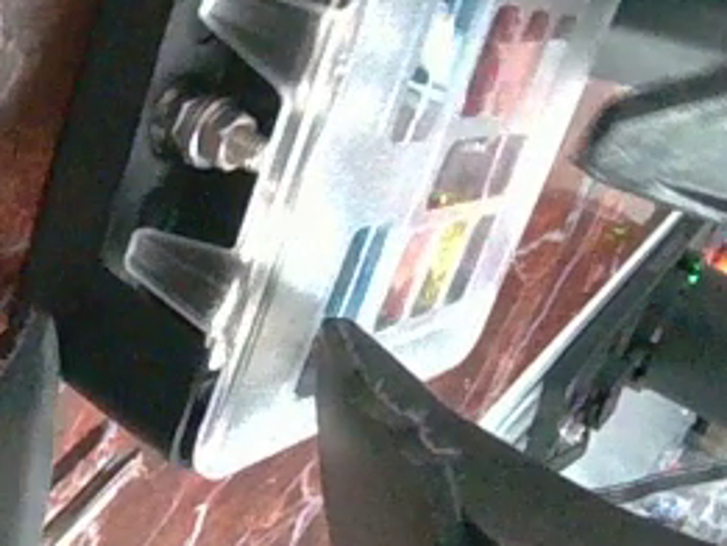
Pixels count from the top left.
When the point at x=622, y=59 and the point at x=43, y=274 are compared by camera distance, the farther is the point at x=622, y=59.
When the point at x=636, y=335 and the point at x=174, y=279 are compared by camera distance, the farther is the point at x=636, y=335.
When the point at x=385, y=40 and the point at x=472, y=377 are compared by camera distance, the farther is the point at x=472, y=377.
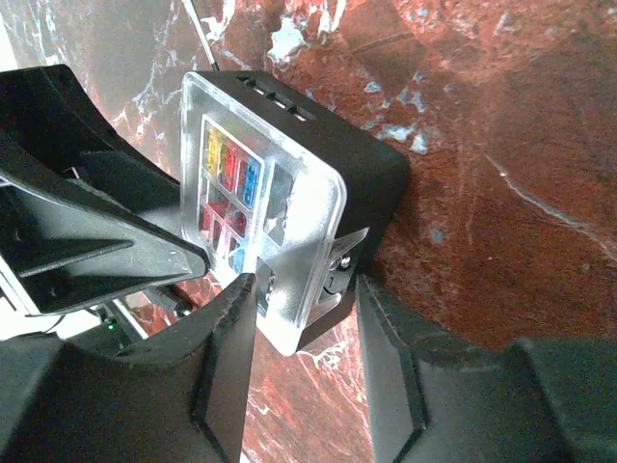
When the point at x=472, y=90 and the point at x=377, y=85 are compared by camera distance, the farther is the point at x=377, y=85.
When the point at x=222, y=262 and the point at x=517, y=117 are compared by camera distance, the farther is the point at x=222, y=262.
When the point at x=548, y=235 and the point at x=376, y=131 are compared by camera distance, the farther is the point at x=376, y=131.
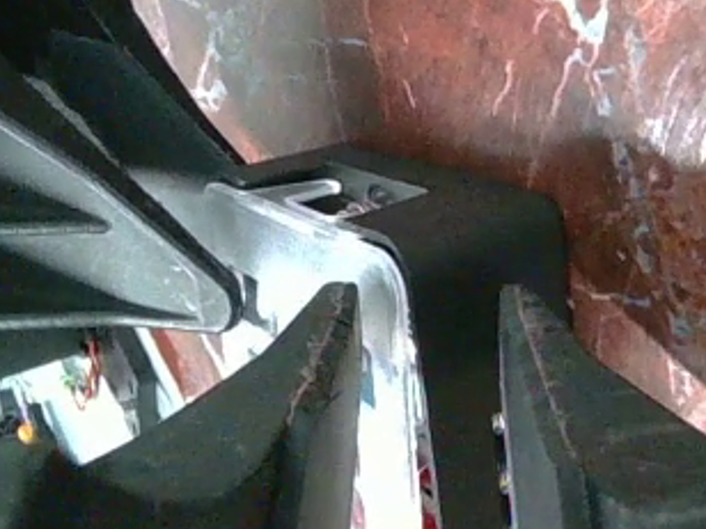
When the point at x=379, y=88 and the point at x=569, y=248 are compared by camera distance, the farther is the point at x=379, y=88.
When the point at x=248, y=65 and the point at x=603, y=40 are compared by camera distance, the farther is the point at x=248, y=65.
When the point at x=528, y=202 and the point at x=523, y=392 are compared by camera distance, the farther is the point at x=528, y=202.
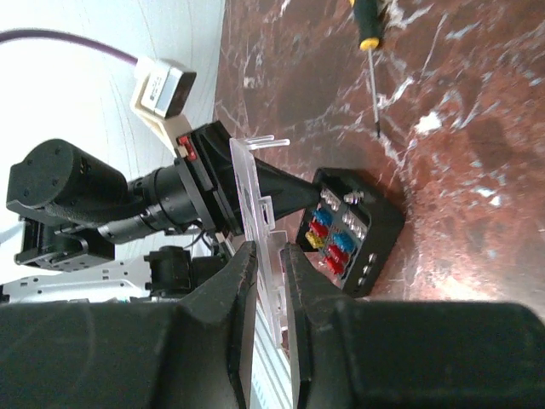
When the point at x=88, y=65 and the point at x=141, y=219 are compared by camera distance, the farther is the point at x=88, y=65.
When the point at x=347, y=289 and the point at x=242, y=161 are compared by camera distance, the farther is the point at x=347, y=289.
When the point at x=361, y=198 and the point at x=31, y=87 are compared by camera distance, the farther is the point at x=31, y=87.
